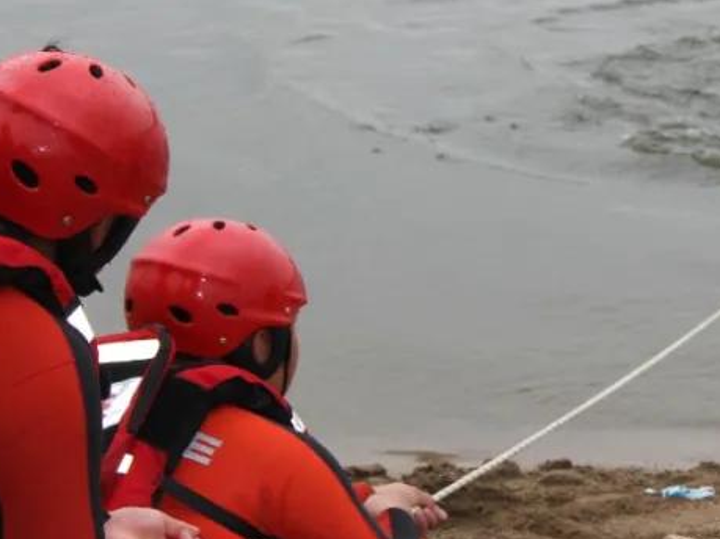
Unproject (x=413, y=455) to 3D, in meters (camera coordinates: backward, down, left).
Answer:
(-8.94, 0.84, -0.24)

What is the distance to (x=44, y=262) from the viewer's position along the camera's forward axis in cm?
329

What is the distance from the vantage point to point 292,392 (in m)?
9.90

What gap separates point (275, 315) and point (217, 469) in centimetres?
56

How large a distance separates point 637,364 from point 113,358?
6243 mm

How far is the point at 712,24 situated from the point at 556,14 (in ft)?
4.72

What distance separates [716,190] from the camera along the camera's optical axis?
13.1 meters

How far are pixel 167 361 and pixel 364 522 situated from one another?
0.55 metres

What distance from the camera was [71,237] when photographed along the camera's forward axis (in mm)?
3653

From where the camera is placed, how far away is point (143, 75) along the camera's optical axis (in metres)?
15.4

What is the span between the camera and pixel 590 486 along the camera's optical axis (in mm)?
7747

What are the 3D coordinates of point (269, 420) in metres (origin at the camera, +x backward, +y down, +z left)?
(-4.17, 0.32, 0.19)

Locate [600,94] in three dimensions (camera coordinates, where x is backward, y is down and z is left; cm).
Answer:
(-1538, -137, -188)

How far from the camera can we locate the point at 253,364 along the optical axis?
4.58 metres

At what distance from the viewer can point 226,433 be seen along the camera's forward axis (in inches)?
162

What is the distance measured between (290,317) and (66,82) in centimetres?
115

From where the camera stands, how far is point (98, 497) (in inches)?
129

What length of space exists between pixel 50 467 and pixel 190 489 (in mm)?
908
